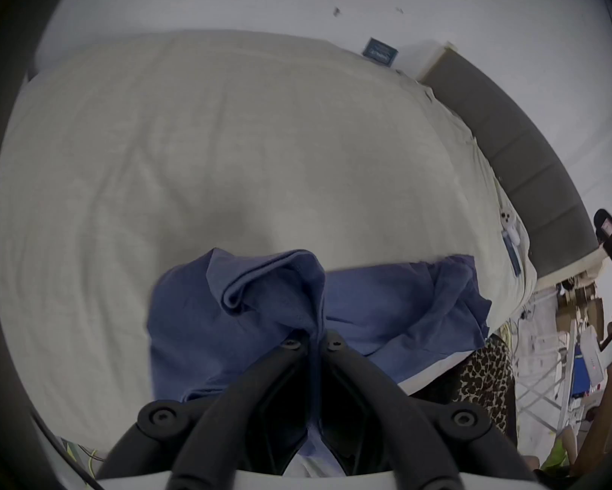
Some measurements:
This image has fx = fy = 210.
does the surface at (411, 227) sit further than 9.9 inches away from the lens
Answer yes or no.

Yes

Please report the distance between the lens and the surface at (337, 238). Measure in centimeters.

About 27.6 centimeters.

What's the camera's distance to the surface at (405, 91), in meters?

Approximately 0.621 meters.

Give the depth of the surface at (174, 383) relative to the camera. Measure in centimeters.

Estimated at 14.6 centimeters.

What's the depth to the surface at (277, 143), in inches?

Somewhere near 11.9 inches.

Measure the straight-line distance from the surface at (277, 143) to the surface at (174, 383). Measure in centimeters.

33.4 centimeters or so.

